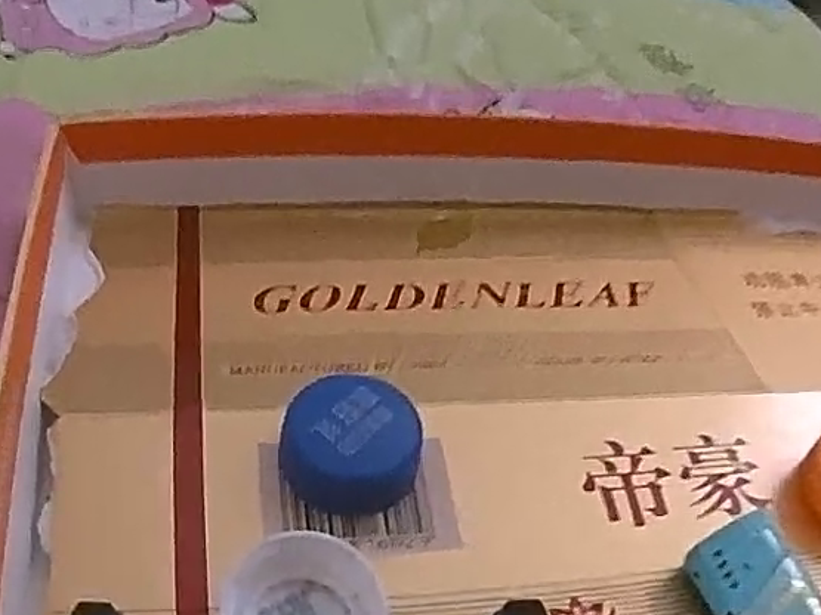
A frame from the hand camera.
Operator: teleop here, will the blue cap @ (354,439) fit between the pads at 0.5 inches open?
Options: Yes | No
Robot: No
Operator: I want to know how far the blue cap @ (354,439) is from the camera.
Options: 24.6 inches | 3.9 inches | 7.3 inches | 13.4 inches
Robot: 7.3 inches
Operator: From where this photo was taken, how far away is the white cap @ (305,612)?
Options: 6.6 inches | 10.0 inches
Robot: 6.6 inches
